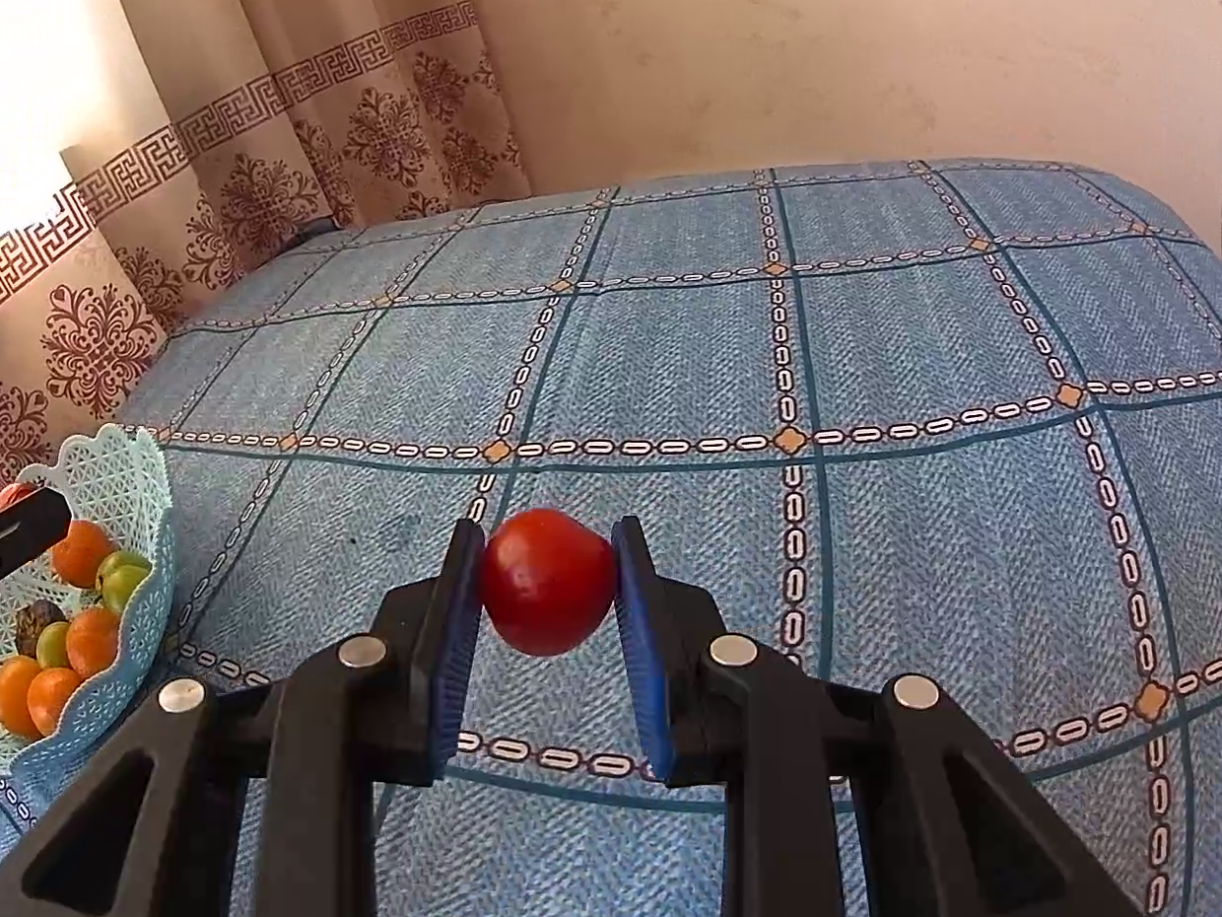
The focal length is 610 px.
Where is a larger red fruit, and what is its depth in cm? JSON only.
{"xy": [550, 578], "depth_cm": 10.5}
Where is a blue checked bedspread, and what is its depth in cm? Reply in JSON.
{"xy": [966, 422], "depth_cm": 19.7}
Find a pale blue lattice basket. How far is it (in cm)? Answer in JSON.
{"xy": [111, 476], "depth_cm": 28.0}
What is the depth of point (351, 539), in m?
0.249
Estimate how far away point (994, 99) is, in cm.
72.3
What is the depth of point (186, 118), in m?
0.537
